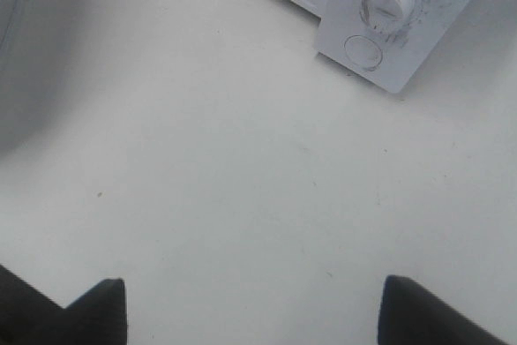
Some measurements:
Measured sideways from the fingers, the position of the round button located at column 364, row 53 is 10.4 centimetres right.
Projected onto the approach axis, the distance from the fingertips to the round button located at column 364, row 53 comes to 30.6 centimetres.
